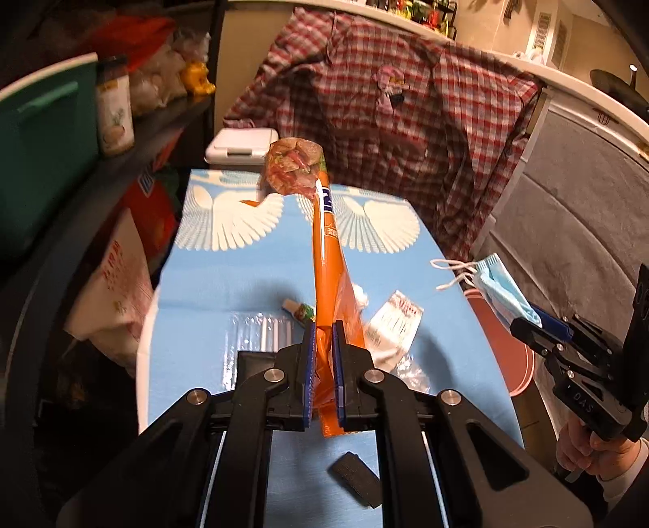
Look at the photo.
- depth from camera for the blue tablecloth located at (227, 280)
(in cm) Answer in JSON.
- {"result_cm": 31.2}
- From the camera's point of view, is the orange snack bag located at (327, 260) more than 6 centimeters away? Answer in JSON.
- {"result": true}
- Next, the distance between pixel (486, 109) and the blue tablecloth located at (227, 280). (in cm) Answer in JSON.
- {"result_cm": 68.6}
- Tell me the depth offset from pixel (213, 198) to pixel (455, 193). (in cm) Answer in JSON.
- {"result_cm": 20.1}
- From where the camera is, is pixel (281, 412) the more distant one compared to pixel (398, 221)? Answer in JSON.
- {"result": false}
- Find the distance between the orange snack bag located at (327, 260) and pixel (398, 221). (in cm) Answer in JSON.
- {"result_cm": 40.6}
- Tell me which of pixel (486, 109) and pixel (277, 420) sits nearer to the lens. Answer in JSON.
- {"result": "pixel (277, 420)"}
